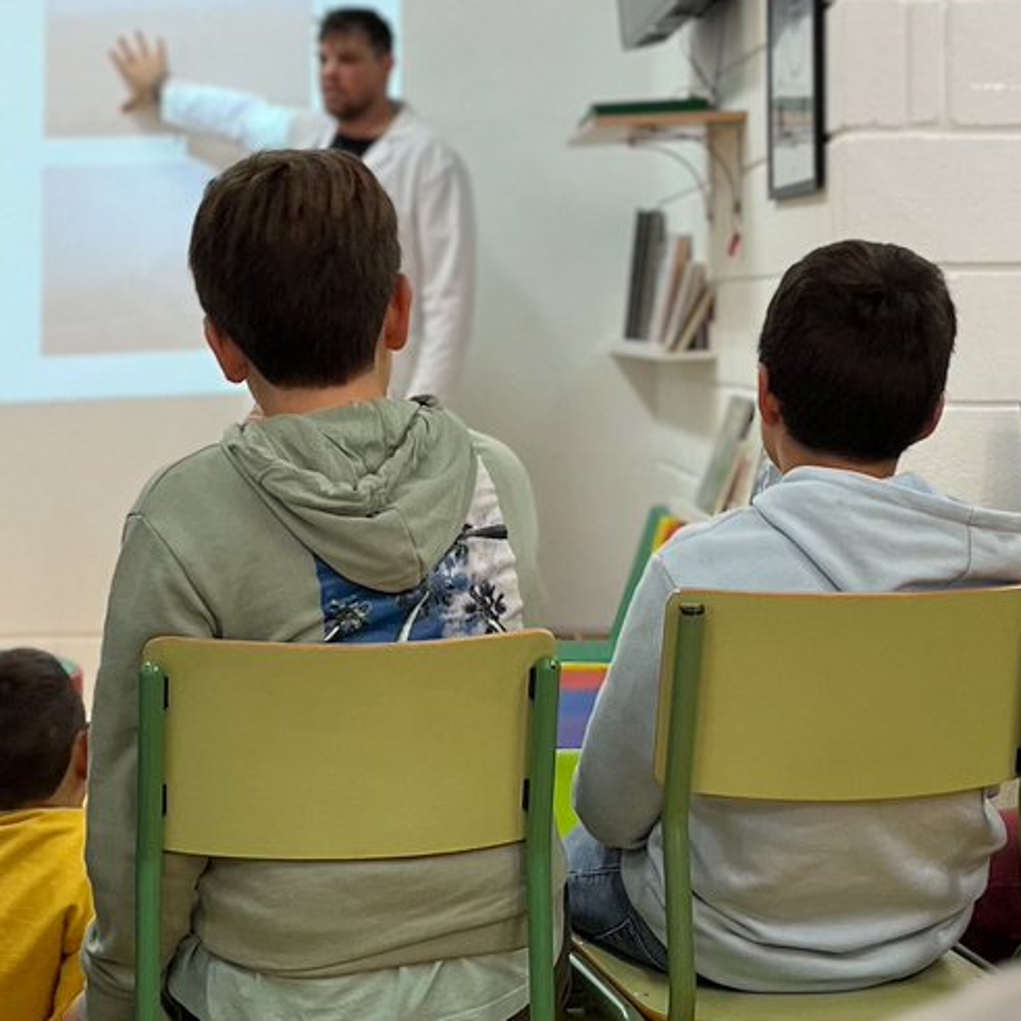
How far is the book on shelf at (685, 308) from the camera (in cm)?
441.8
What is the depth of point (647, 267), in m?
5.070
